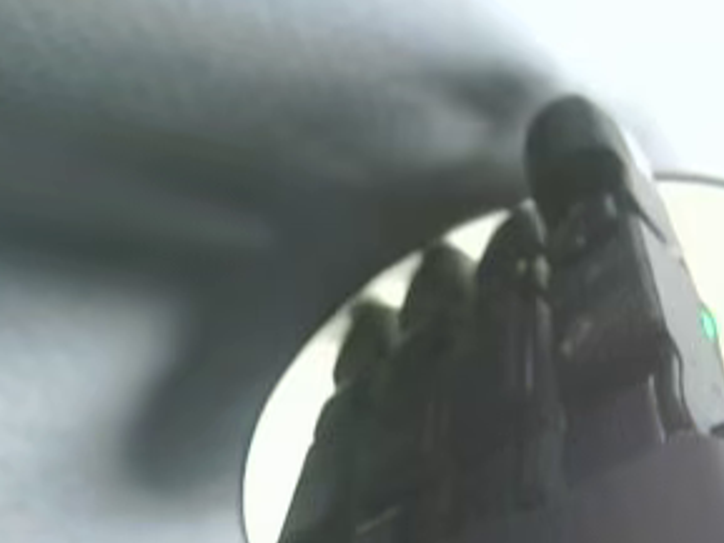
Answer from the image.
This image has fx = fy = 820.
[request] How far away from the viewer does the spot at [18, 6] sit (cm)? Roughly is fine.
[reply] Approx. 13 cm
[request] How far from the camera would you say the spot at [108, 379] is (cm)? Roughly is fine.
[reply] Approx. 20 cm
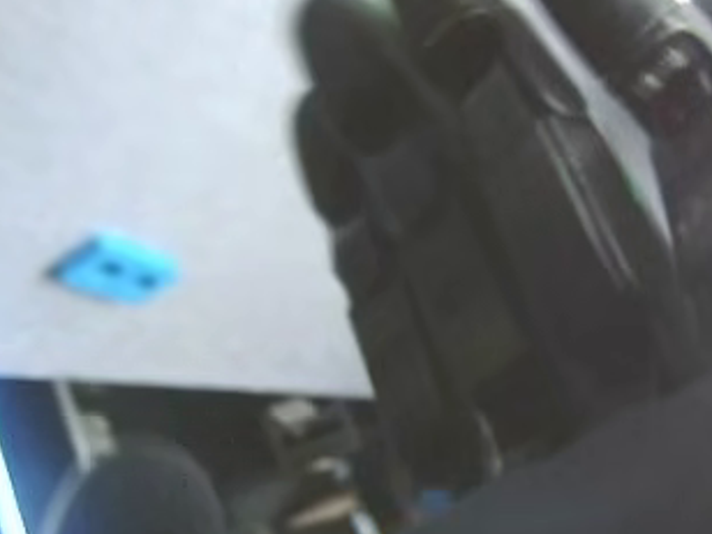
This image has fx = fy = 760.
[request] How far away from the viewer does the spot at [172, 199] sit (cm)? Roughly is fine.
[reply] Approx. 33 cm
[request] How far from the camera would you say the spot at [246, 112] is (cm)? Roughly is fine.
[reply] Approx. 30 cm
